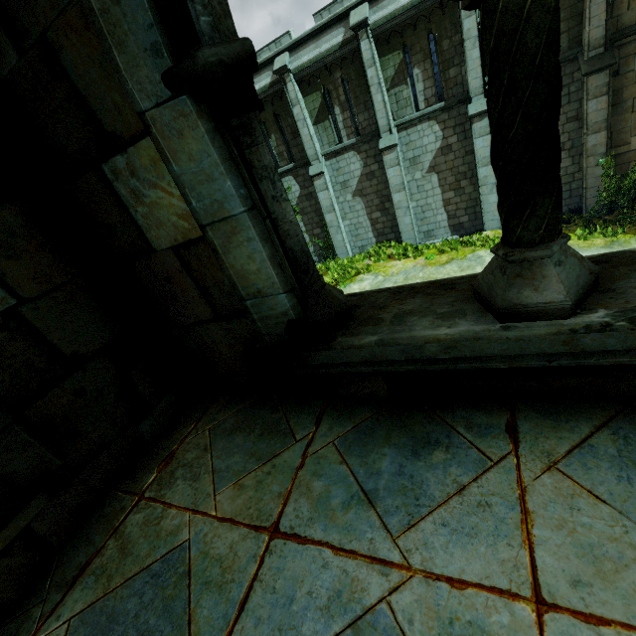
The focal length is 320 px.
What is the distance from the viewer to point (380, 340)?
53.1 inches

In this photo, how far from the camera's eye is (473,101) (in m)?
12.6

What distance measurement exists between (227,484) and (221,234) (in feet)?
3.86

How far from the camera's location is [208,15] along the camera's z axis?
1020 millimetres

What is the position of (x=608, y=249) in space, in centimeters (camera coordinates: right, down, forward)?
(973, -228, 1064)

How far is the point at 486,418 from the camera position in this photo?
1328 millimetres

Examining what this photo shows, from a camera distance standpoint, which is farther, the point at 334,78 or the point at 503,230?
the point at 334,78

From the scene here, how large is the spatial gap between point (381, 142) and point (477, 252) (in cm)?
660

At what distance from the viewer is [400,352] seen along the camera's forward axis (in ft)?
4.34

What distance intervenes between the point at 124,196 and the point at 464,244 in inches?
562

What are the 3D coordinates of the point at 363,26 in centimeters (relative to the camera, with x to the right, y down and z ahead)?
(177, -1139, 1241)

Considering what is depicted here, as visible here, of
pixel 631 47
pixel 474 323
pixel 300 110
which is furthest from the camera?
pixel 300 110

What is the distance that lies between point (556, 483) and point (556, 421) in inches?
10.1

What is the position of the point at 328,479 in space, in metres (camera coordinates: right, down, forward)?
(0.04, 0.69, 1.36)

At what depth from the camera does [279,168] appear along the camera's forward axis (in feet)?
57.7

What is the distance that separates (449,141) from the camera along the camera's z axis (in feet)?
45.5

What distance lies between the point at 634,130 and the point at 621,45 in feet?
9.35

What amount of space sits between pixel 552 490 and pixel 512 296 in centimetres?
64

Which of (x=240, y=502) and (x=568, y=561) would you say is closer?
(x=568, y=561)

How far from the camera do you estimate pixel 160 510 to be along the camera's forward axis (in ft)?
5.07

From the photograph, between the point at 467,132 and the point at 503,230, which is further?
the point at 467,132

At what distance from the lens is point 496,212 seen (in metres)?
14.1

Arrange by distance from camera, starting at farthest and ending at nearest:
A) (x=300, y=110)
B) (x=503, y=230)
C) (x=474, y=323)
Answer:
(x=300, y=110), (x=474, y=323), (x=503, y=230)
